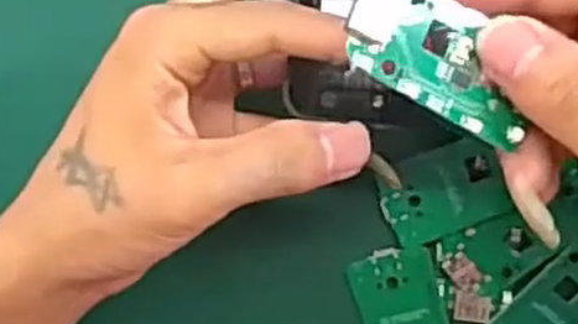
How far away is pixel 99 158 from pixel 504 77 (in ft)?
0.39

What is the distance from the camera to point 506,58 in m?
0.26

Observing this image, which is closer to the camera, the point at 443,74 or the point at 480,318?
the point at 443,74

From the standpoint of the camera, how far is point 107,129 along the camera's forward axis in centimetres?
27.6

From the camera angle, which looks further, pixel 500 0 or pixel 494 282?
pixel 494 282

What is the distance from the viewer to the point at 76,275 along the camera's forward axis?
285 mm

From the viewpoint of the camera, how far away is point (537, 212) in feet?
0.89

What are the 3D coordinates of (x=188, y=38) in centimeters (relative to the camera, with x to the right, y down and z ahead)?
(-3.0, -3.7, 27.8)

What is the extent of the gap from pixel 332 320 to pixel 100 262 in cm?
11.9

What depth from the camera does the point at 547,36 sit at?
0.26 metres

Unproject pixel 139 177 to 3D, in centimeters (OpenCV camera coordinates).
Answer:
(-4.4, 0.5, 26.9)

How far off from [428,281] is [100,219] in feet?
0.45

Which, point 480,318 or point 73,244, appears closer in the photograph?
point 73,244

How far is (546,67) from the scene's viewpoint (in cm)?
25.6

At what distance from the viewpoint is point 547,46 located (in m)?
0.26

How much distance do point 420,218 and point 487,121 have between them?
85mm

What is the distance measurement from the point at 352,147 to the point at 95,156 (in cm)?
7.7

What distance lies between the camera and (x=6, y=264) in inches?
11.22

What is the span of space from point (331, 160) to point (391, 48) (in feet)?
0.13

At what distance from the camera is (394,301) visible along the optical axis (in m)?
0.35

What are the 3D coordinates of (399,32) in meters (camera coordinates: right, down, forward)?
(0.030, -0.036, 0.260)
